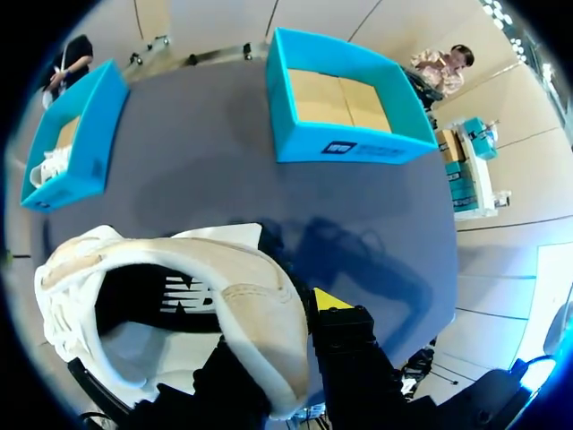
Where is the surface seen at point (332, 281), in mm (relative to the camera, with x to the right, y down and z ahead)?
(71, 130, 379)

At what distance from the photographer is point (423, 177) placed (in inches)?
20.02

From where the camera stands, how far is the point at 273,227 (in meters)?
0.35

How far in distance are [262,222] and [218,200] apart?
0.10m

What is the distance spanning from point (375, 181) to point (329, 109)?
0.709ft

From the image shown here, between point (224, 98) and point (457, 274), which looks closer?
point (224, 98)

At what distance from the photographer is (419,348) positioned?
457 millimetres

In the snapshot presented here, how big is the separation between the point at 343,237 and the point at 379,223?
10.8 centimetres

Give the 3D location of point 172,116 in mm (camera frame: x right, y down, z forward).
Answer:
(-284, -234, 305)

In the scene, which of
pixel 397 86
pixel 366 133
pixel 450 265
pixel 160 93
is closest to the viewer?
pixel 366 133

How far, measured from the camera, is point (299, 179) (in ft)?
1.24

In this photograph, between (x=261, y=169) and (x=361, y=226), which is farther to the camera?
(x=361, y=226)

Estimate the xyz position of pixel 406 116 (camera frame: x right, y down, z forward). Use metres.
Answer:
(0.304, -0.290, 0.409)

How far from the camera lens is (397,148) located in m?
0.35

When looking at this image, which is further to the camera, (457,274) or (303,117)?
(457,274)

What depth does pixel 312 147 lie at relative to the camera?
12.41 inches

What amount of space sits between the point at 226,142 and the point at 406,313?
0.65 m

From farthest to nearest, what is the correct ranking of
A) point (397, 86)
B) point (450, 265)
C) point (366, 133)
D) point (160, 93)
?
point (450, 265) → point (397, 86) → point (160, 93) → point (366, 133)

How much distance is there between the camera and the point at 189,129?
0.32 metres

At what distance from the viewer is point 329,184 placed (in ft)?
1.30

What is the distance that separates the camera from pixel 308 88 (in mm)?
404

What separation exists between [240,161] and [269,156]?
59 millimetres

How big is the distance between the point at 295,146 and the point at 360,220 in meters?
0.22
